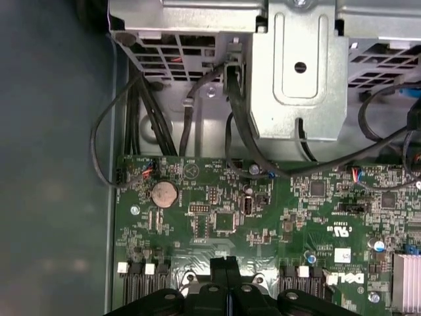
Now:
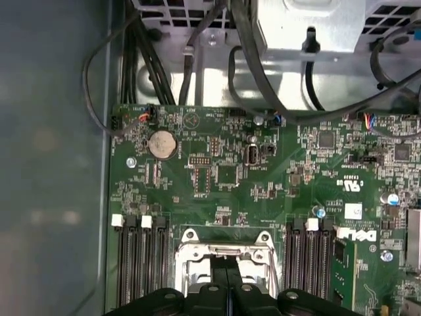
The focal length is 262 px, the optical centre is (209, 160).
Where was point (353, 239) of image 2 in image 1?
[342, 282]
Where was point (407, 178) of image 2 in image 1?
[393, 224]
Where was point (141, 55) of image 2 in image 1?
[144, 105]
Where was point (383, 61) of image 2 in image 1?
[372, 112]
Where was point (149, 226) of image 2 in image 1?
[152, 273]
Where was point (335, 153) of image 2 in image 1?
[325, 201]
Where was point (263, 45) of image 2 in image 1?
[256, 133]
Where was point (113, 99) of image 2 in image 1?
[118, 149]
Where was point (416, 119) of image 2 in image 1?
[401, 169]
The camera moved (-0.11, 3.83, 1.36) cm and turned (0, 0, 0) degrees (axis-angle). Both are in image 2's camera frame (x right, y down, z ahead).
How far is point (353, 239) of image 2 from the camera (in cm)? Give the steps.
Same point in image 1: (342, 282)
Lens distortion: small
Corrected for the turn = (342, 282) rotated by (0, 0, 0) degrees = (342, 282)
Shift in y = 282 − 239 = 43 px
Pixels from centre = 282 − 160 = 122 px
Depth = (focal length × move down − pixels from centre × move ahead) ÷ shift = (262 × 3.83 − 122 × 1.36) ÷ 43 = (1003.46 − 165.92) ÷ 43 = 837.54 ÷ 43 = 19.5 cm
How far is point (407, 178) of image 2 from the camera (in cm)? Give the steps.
Same point in image 1: (393, 224)
Lens distortion: small
Corrected for the turn = (393, 224) rotated by (0, 0, 0) degrees = (393, 224)
Shift in y = 224 − 178 = 46 px
Pixels from centre = 224 − 160 = 64 px
Depth = (focal length × move down − pixels from centre × move ahead) ÷ shift = (262 × 3.83 − 64 × 1.36) ÷ 46 = (1003.46 − 87.04) ÷ 46 = 916.42 ÷ 46 = 19.9 cm
